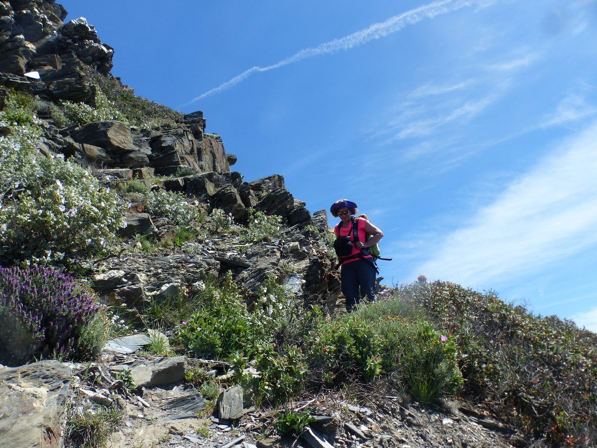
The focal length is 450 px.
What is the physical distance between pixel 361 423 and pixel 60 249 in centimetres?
513

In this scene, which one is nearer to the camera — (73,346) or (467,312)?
(73,346)

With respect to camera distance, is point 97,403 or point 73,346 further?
point 73,346

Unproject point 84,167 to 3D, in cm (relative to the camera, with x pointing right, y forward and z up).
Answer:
(-601, 1265, 160)

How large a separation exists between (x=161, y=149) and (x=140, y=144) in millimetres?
865

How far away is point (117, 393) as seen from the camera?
4020 millimetres

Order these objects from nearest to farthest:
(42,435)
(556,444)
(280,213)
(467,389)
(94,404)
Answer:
(42,435), (94,404), (556,444), (467,389), (280,213)

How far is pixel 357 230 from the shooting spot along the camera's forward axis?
7.79m

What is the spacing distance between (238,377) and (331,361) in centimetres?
97

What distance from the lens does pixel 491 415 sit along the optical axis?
470cm

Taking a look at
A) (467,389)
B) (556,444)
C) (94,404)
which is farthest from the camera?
(467,389)

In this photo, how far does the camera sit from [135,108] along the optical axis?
24438mm

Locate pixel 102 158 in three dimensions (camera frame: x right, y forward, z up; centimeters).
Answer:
(-590, 1352, 196)

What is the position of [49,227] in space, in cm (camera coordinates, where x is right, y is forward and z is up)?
(-360, 650, -5)

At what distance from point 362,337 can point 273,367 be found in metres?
1.11

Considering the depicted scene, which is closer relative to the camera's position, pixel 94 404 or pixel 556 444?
pixel 94 404

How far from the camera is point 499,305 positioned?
7730mm

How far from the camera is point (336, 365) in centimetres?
458

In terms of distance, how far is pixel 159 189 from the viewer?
12.5 metres

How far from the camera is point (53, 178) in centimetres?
795

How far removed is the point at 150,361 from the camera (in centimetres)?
464

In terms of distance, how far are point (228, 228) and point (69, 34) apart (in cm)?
2718

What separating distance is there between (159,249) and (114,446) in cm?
557
